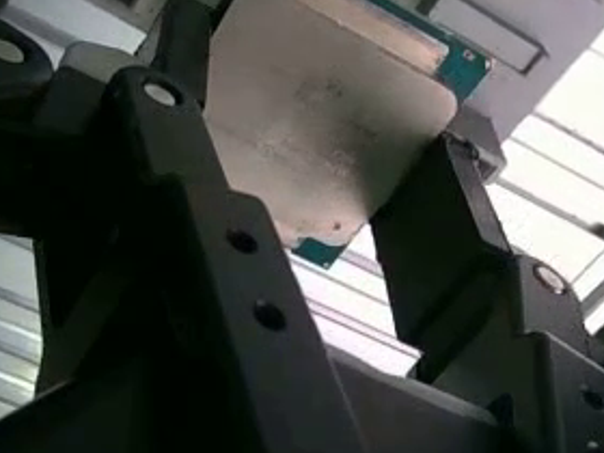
Q: State how much farther from the camera pixel 443,169 is than pixel 55,393. Roughly is fine.
A: 3 inches.
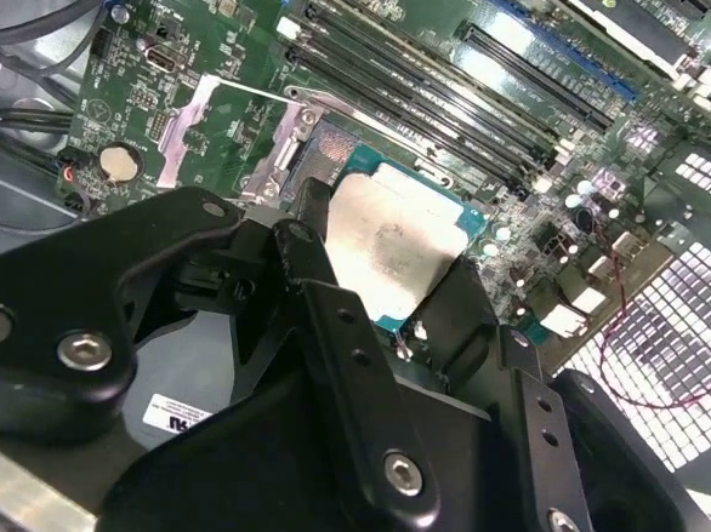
Q: State how much farther from the camera pixel 575,339 is than pixel 687,107. Roughly is fine.
A: 4 inches.
